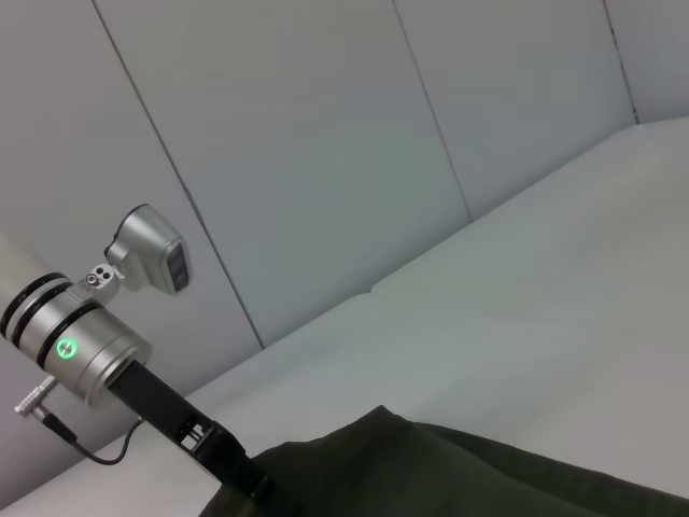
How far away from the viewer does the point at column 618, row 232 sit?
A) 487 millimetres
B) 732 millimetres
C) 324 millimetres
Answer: B)
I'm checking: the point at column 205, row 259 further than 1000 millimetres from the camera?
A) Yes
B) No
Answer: B)
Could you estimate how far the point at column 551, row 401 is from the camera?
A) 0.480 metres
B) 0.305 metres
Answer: A)
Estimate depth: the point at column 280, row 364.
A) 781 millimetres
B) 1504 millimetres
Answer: A)
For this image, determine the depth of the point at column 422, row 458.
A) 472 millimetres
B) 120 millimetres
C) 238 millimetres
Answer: A)
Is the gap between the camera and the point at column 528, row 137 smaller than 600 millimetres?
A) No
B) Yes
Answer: A)
